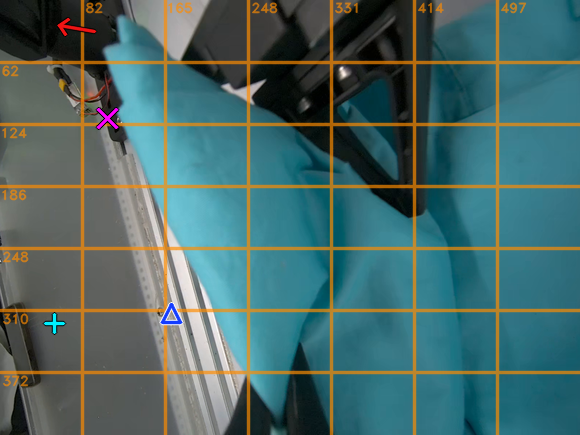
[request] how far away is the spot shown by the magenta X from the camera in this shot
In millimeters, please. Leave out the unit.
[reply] 296
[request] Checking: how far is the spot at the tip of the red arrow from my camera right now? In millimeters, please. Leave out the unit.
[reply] 226
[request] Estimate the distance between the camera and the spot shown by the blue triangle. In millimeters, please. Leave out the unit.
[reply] 279
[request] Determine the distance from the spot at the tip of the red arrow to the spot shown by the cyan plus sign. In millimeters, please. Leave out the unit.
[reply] 419
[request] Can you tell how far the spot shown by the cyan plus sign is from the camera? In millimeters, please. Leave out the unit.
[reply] 395
